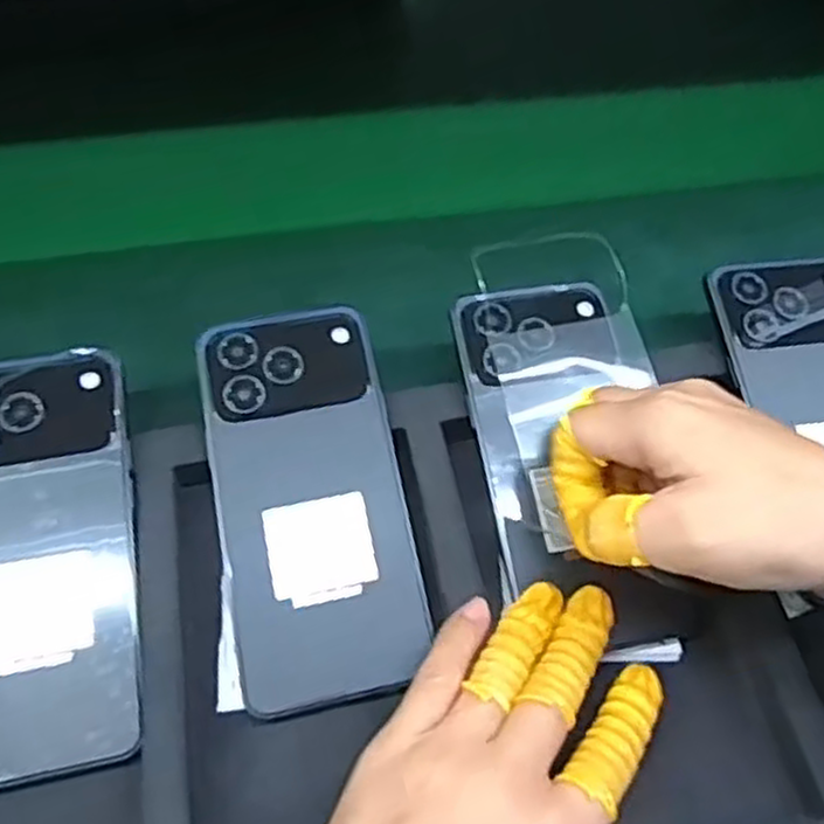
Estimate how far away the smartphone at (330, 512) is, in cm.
34.8
